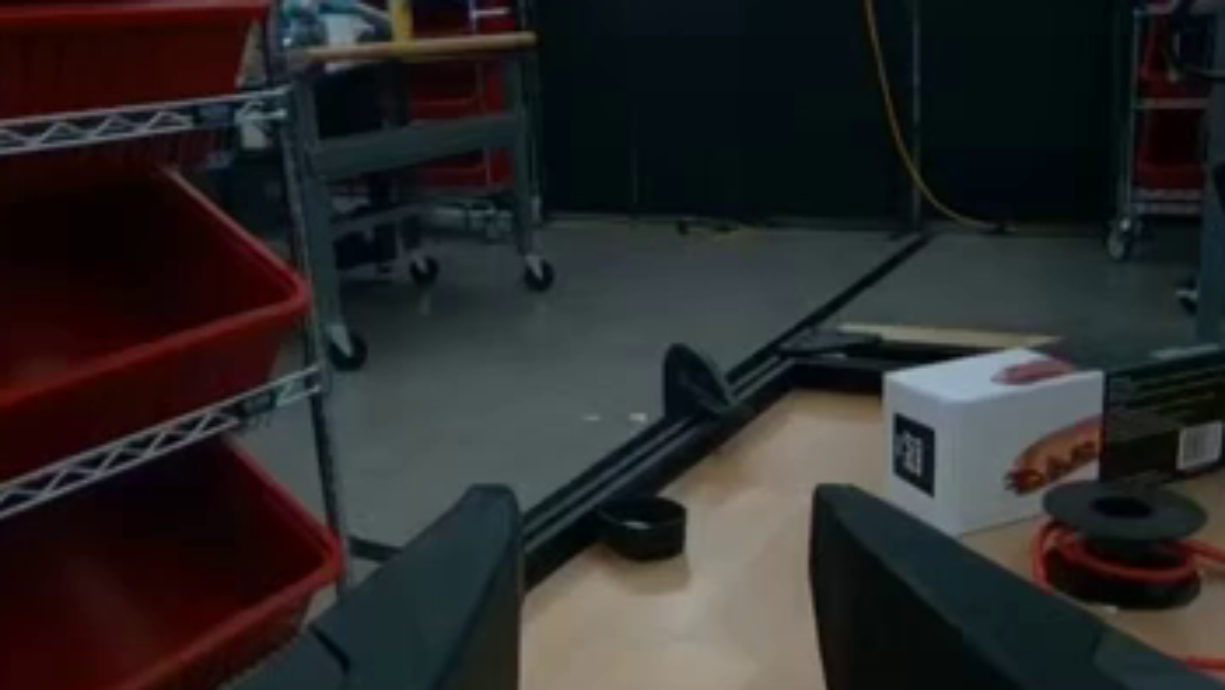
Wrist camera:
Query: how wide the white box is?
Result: It measures about 10.6 cm.
